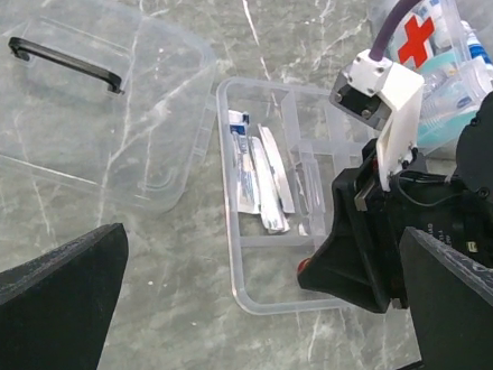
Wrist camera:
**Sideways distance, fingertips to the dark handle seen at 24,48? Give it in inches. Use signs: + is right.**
-6.9

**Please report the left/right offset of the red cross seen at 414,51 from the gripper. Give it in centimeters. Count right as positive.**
13.9

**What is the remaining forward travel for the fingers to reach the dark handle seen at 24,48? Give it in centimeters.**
20.0

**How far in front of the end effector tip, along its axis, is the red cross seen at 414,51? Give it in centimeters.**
33.9

